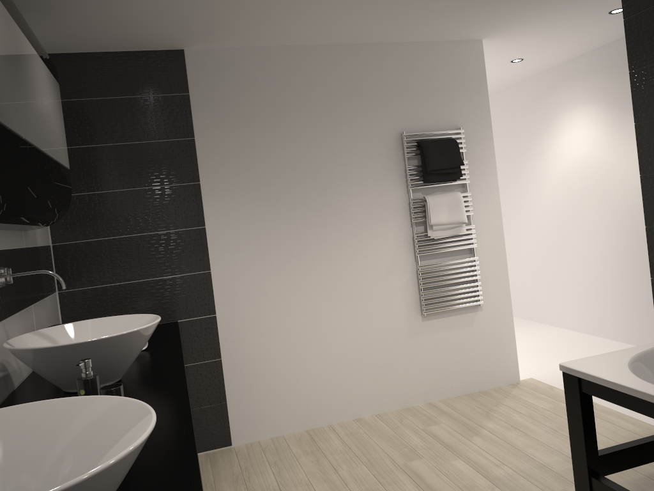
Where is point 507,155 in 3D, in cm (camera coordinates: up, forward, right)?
(79, 619, 197)

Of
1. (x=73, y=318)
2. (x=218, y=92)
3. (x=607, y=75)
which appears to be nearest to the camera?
(x=73, y=318)

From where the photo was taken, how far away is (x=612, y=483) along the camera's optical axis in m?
2.17

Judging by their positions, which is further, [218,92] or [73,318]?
[218,92]

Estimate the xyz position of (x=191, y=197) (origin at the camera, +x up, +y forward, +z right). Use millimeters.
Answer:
(185, 3542, -845)

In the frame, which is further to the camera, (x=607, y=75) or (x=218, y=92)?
(x=607, y=75)

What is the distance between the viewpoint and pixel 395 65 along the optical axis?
12.9ft

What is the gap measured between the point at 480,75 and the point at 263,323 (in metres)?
2.35

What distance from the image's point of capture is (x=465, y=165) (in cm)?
405

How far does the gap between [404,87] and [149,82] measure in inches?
67.0

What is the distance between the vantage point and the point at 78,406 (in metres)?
1.21

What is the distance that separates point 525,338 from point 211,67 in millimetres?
3832

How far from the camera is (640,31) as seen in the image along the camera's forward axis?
295 cm

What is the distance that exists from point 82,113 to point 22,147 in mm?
1745

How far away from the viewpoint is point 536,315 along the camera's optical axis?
6.03m

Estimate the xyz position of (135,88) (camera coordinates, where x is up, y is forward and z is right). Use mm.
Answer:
(845, 3459, -1169)

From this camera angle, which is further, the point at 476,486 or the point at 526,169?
the point at 526,169

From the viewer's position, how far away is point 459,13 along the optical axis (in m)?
3.48

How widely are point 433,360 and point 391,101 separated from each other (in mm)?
1838

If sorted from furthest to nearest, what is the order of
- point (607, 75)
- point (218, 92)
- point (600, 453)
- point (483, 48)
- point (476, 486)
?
point (607, 75), point (483, 48), point (218, 92), point (476, 486), point (600, 453)

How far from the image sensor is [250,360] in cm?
363

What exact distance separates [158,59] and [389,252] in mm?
1950

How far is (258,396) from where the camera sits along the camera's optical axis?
12.0ft
